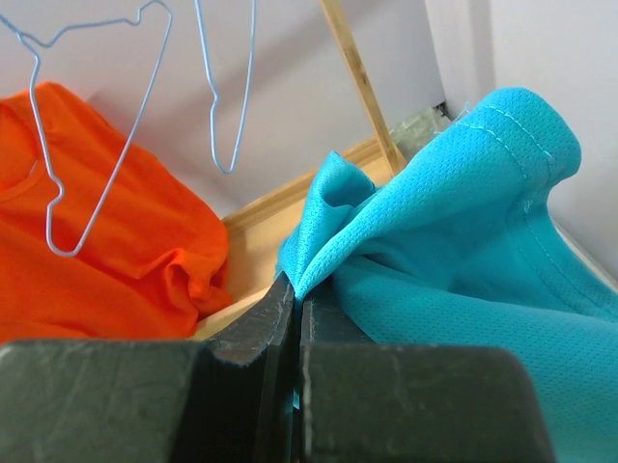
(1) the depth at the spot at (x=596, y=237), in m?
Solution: Roughly 0.502 m.
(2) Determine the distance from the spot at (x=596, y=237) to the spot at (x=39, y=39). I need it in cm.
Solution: Roughly 85.4 cm.
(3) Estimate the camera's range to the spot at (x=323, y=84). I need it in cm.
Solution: Roughly 72.5 cm.
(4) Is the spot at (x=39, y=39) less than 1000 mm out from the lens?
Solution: Yes.
